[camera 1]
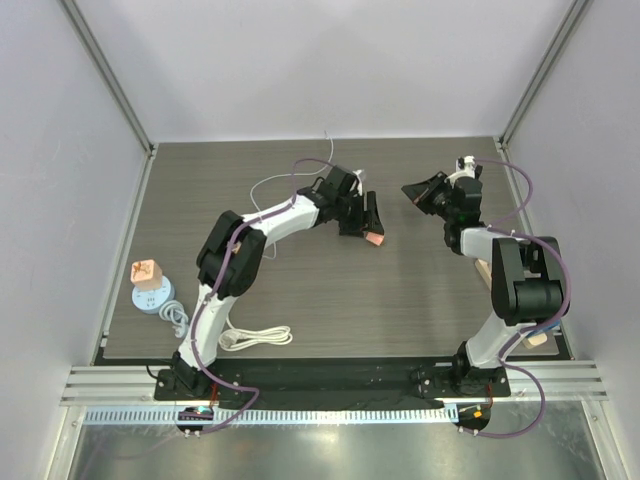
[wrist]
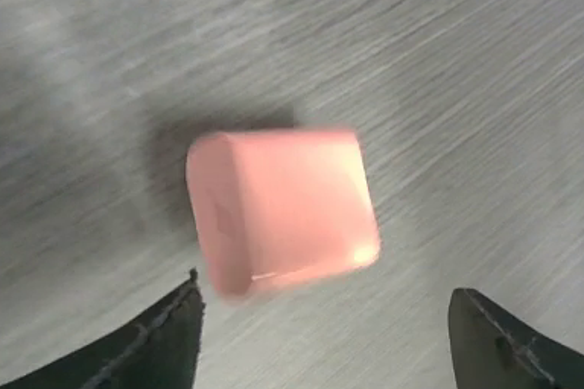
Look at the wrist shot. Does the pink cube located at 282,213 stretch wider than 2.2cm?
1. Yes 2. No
1
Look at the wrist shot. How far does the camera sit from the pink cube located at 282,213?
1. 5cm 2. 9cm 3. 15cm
3
